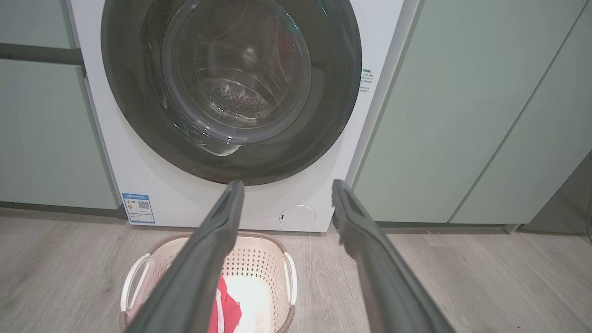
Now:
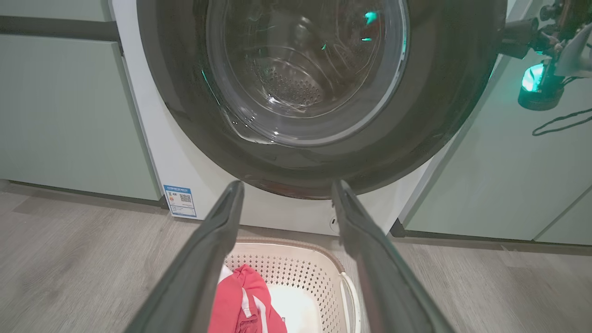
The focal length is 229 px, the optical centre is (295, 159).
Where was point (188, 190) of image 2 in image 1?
[146, 197]
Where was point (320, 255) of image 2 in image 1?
[266, 241]
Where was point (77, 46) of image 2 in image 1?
[42, 68]
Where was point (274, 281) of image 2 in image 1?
[230, 272]
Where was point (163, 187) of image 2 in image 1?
[122, 195]
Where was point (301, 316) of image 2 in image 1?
[254, 299]
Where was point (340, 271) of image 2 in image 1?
[283, 252]
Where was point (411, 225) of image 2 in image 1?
hidden
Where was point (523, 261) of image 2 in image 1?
[445, 241]
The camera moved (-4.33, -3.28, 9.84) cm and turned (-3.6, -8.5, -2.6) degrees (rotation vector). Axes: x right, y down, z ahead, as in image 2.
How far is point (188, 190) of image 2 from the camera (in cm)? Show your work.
Match in image 1: (146, 197)
Lens distortion: small
With the camera's turn undone = (146, 197) rotated by (3.6, 8.5, 2.6) degrees = (190, 174)
Disparity in y = 174 − 190 = -16 px
Pixels from centre = 174 − 159 = 15 px
Depth = (focal length × move down − pixels from centre × move ahead) ÷ disparity = (229 × (-3.28) − 15 × 9.84) ÷ (-16) = (-751.12 − 147.6) ÷ (-16) = -898.72 ÷ (-16) = 56.2 cm
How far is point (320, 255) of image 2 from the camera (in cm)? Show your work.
Match in image 1: (266, 241)
Lens distortion: small
With the camera's turn undone = (266, 241) rotated by (3.6, 8.5, 2.6) degrees = (297, 224)
Disparity in y = 224 − 255 = -31 px
Pixels from centre = 224 − 159 = 65 px
Depth = (focal length × move down − pixels from centre × move ahead) ÷ disparity = (229 × (-3.28) − 65 × 9.84) ÷ (-31) = (-751.12 − 639.6) ÷ (-31) = -1390.72 ÷ (-31) = 44.9 cm
